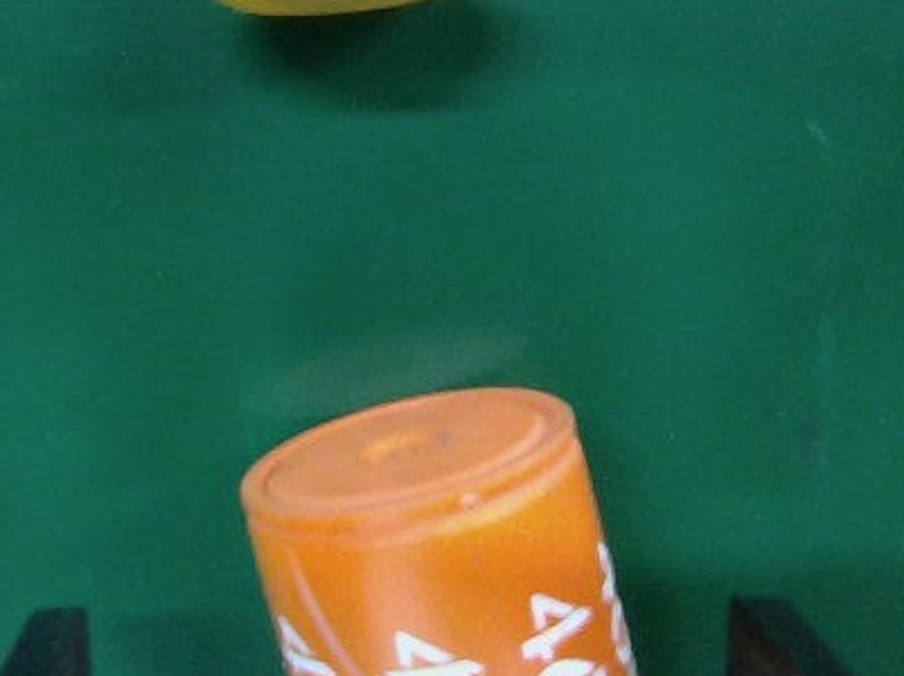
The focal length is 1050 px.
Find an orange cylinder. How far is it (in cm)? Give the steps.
Pixel: (433, 559)
Edges: (282, 655), (613, 575)
Apparent size = sqrt((613 - 282)**2 + (655 - 575)**2) = 341 px
Actual size ~ 4.3 cm
Depth = focal length * actual size / apparent size = 1050 * 4.3 / 341 = 13.2 cm
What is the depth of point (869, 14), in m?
0.150
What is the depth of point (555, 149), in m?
0.154
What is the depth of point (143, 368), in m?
0.160
